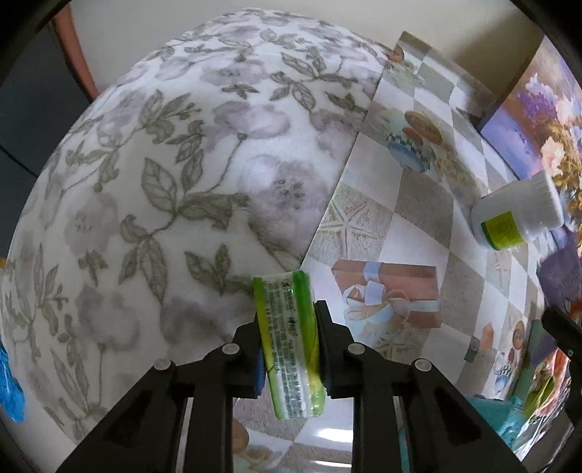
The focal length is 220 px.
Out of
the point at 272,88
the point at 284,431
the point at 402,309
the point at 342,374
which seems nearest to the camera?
the point at 342,374

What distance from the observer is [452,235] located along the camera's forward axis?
0.543ft

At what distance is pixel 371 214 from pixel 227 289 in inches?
4.45

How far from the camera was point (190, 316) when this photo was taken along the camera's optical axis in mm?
125

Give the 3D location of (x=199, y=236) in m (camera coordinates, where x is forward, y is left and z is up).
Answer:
(0.137, 0.058, 0.009)

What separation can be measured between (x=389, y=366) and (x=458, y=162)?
0.808 feet

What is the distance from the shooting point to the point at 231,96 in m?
0.17

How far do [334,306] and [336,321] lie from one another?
0.034 ft

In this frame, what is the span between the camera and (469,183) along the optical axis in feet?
0.61

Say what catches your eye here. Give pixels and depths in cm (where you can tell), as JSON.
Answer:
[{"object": "floral blanket", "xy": [182, 181], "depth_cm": 14.3}, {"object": "checkered tablecloth", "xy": [418, 218], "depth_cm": 16.2}, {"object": "green tissue pack", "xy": [289, 346], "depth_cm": 8.5}, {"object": "green label", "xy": [502, 231]}, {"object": "purple pack", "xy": [562, 277]}]

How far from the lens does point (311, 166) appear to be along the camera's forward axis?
0.16 metres

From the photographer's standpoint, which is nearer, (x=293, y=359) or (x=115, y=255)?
(x=293, y=359)

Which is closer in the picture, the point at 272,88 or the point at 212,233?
the point at 212,233

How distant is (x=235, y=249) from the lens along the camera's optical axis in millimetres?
138

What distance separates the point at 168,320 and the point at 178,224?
0.06 meters

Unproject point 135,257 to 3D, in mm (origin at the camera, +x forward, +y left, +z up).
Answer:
(127, 106, -5)

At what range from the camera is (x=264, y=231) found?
5.61 inches

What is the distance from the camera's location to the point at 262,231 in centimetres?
14.2
